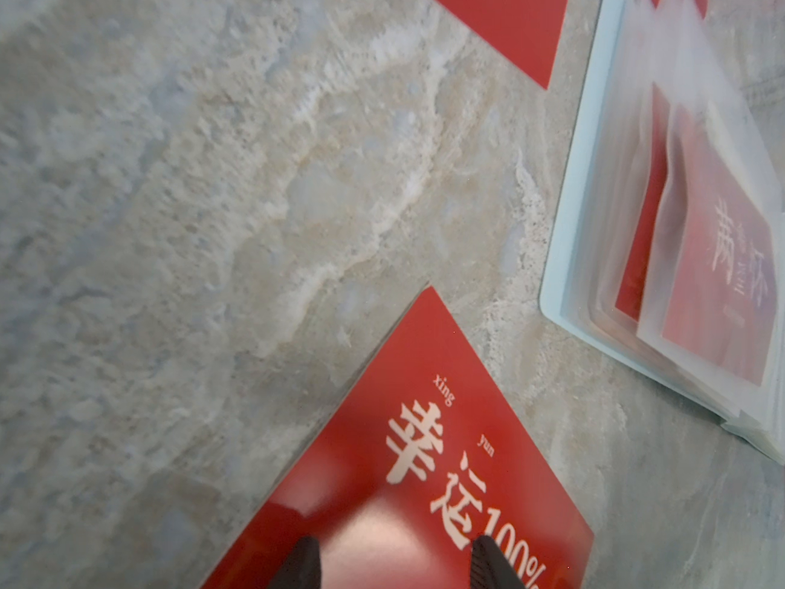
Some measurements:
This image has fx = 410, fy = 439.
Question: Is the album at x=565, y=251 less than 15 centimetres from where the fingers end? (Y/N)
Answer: Y

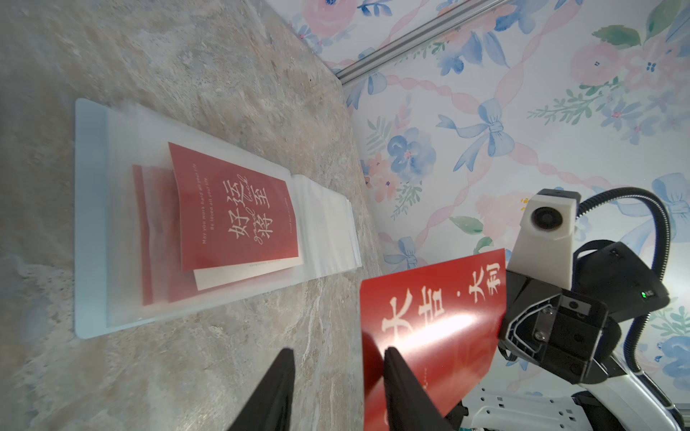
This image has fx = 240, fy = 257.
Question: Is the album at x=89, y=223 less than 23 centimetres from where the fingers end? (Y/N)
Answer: Y

